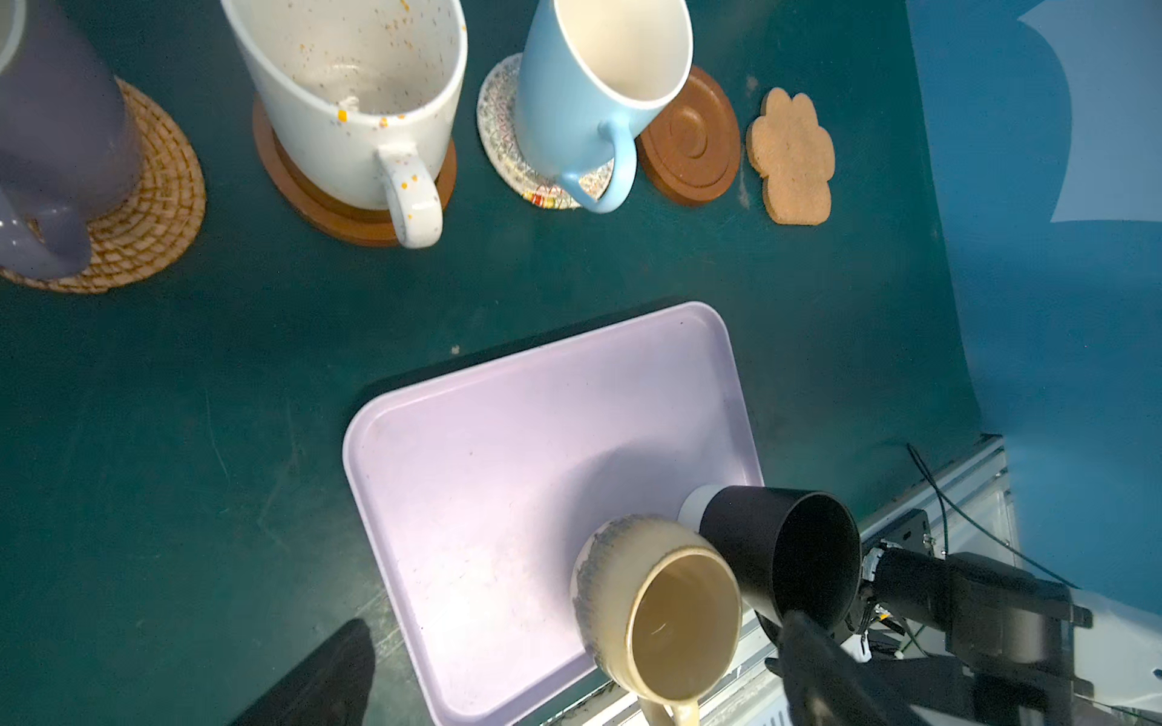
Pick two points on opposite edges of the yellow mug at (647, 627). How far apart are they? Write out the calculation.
Real span ≈ 9.3 cm
Edge pixels: (601, 668), (723, 560)
Span in pixels = √((723 - 601)² + (668 - 560)²) = 163 px
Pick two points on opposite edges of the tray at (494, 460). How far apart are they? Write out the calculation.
Real span ≈ 30.9 cm
Edge pixels: (383, 578), (758, 463)
Span in pixels = √((758 - 383)² + (578 - 463)²) = 392 px
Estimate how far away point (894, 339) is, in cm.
47.1
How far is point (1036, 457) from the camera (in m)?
0.520
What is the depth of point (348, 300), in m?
0.248
